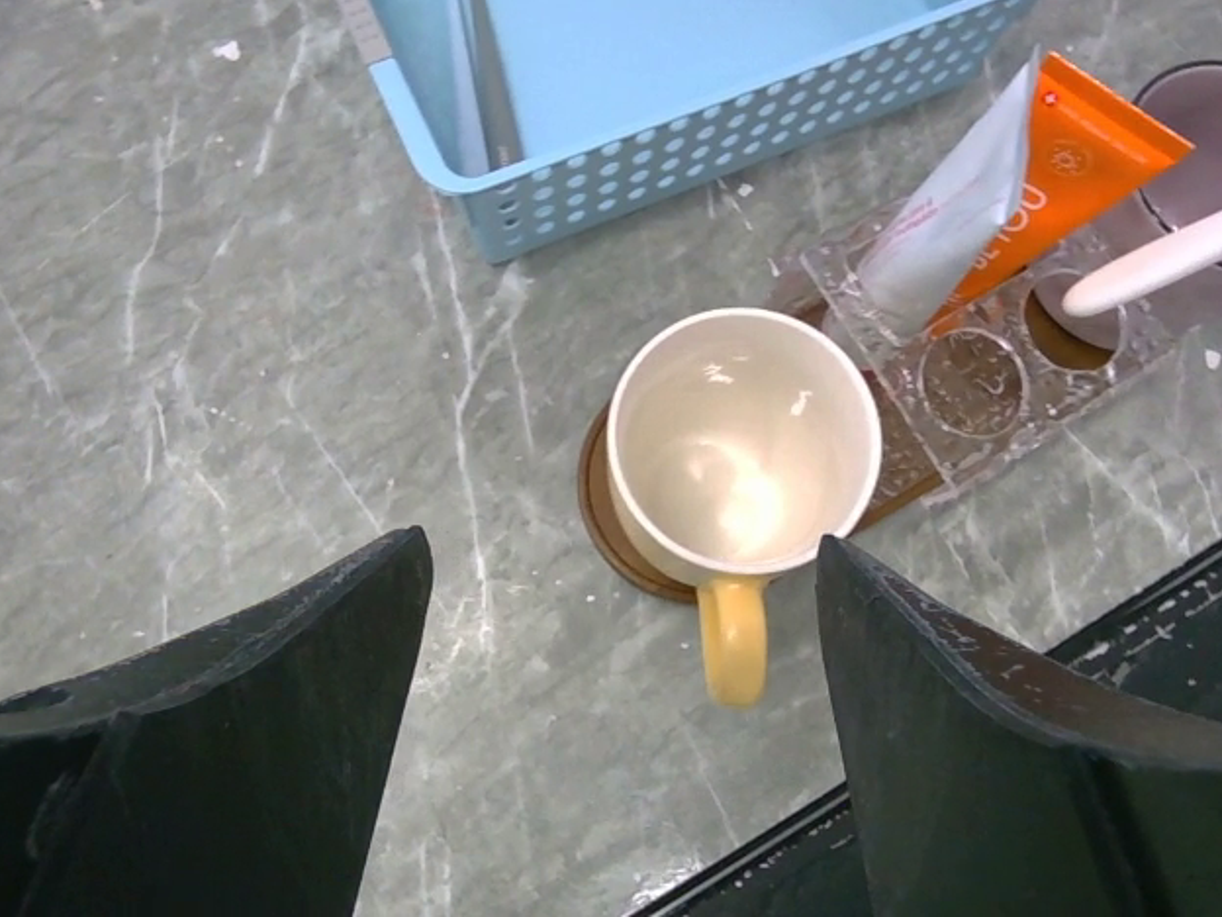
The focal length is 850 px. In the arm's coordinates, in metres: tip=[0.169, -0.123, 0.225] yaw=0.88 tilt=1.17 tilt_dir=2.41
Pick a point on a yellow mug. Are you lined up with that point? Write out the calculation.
Yellow mug: at (741, 426)
Going straight down, the gripper lands at: (586, 632)
Error right in the picture: about 0.054 m
Error up in the picture: about 0.073 m
Picture right, in the arm's axes = (cos(yaw), sin(yaw)) = (cos(0.88), sin(0.88)) = (0.637, 0.771)
Picture up, in the arm's axes = (-sin(yaw), cos(yaw)) = (-0.771, 0.637)
Move = error right * picture right + error up * picture up = 0.054 * (0.637, 0.771) + 0.073 * (-0.771, 0.637) = (-0.022, 0.088) m
Goal = tip + move = (0.169, -0.123) + (-0.022, 0.088) = (0.147, -0.035) m
Length of the move = sqrt((-0.022)^2 + 0.088^2) = 0.091 m
Lined up (within 0.02 m)? 0.091 >= 0.02, so no
